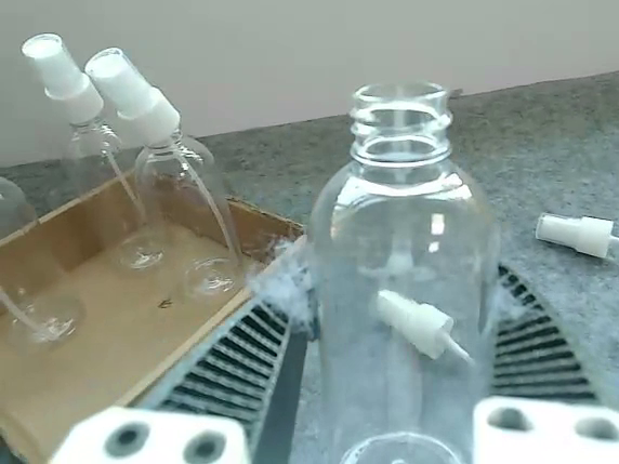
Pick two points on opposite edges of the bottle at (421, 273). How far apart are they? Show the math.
True size ~ 4.2 cm
Edges: (314, 273), (496, 273)
Size in the image = 496 - 314 = 182 px
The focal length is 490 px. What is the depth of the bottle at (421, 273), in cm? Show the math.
Distance from the camera = focal length * true size / size in the image = 490 * 4.2 / 182 = 11.3 cm
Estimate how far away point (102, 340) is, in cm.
27.1
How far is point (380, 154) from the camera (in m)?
0.108
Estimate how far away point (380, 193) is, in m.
0.108
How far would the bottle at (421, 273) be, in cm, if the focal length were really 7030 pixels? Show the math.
Distance from the camera = focal length * true size / size in the image = 7030 * 4.2 / 182 = 162.2 cm
